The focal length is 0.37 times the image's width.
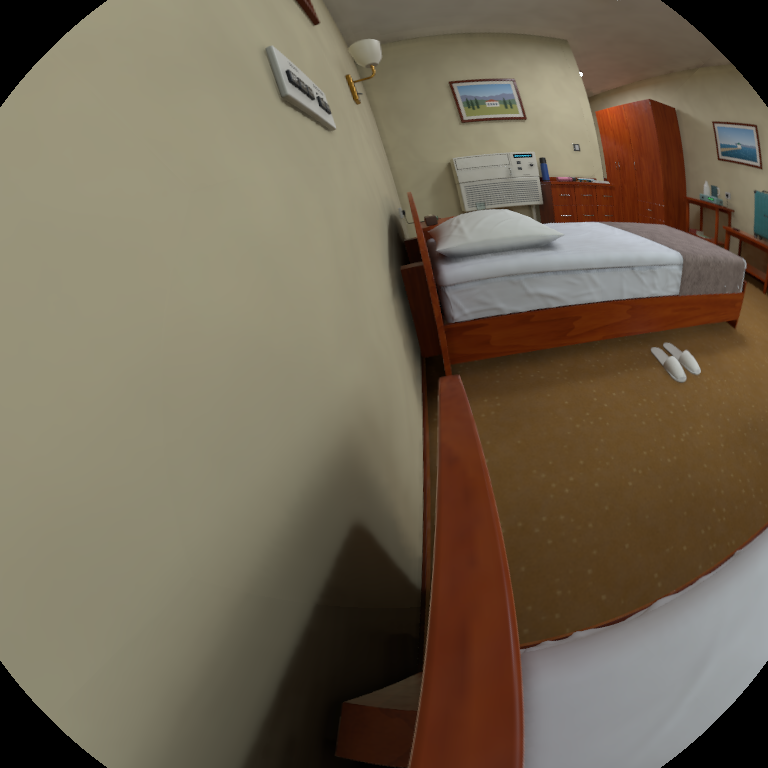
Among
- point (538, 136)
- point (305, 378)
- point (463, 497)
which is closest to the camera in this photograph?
point (463, 497)

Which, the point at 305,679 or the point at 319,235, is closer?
the point at 305,679

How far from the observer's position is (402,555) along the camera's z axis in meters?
0.432

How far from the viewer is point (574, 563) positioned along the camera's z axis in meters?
0.501

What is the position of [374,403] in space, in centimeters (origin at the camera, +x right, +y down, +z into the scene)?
(-1.4, 2.9, 42.5)

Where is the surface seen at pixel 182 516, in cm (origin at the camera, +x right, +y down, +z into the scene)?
(-8.8, 5.8, 9.3)

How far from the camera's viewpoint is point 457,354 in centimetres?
115.0

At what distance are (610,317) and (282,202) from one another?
1309 mm

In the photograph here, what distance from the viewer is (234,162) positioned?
0.148m

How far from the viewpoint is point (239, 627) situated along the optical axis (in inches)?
3.81

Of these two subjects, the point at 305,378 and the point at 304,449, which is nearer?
the point at 304,449

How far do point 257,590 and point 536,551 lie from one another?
2.342ft

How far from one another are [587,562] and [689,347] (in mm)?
1295

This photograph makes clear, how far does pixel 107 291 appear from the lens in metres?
0.070

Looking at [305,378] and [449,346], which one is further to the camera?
[449,346]

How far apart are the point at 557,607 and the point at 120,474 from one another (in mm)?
790

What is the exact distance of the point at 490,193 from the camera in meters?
2.165

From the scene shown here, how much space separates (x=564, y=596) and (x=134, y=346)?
827mm

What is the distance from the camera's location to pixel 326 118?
1.140 ft

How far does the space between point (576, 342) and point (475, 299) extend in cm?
52.1

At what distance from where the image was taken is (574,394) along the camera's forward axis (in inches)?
36.68

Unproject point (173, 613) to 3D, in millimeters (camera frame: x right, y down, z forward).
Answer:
(-88, 96, 68)

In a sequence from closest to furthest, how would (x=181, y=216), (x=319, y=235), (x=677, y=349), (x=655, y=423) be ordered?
(x=181, y=216), (x=319, y=235), (x=655, y=423), (x=677, y=349)
